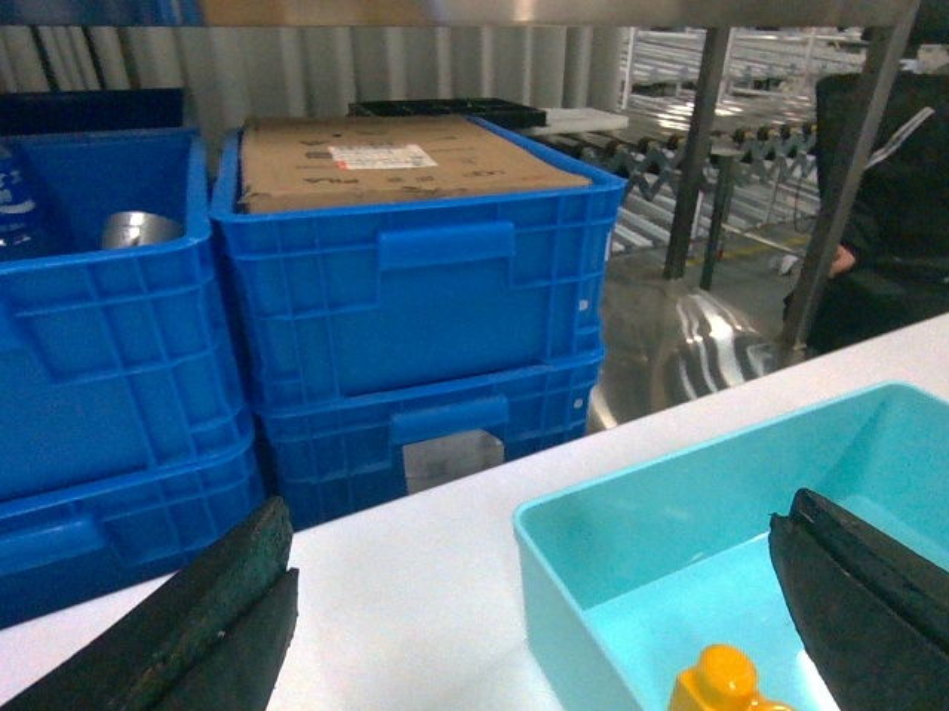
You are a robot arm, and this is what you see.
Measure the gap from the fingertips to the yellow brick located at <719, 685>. 229 mm, roughly.
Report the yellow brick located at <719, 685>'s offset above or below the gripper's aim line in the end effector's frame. Go 190 mm down.
